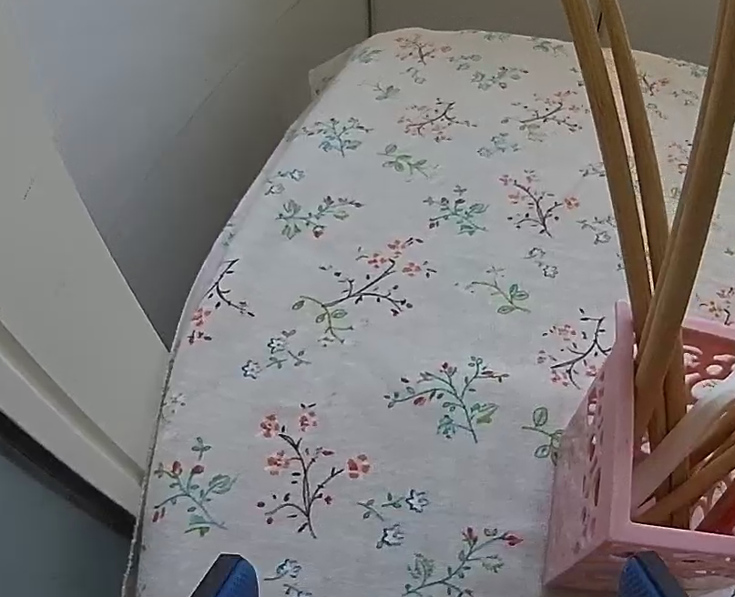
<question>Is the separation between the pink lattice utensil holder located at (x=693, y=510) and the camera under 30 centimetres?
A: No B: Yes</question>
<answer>B</answer>
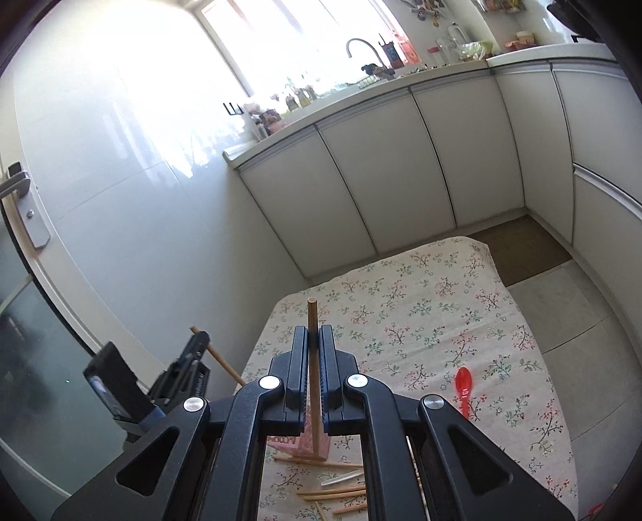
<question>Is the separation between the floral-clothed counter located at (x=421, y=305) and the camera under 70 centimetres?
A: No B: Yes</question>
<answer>B</answer>
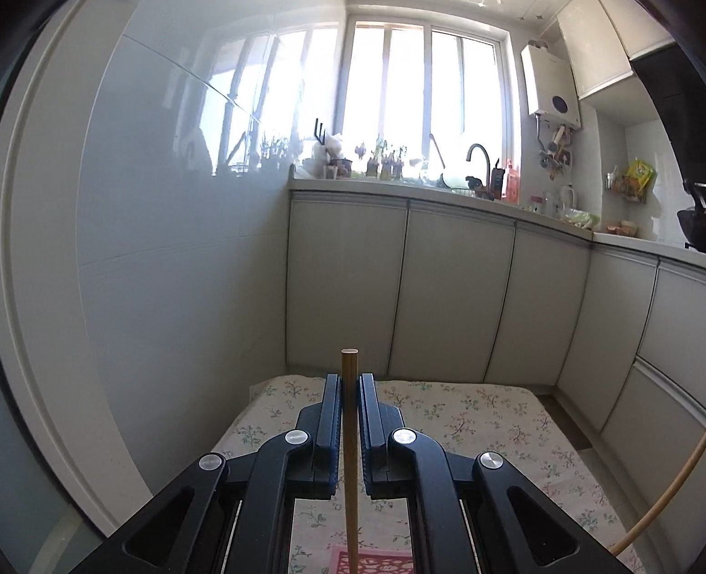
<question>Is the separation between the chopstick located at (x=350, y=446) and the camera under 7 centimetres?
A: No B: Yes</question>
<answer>A</answer>
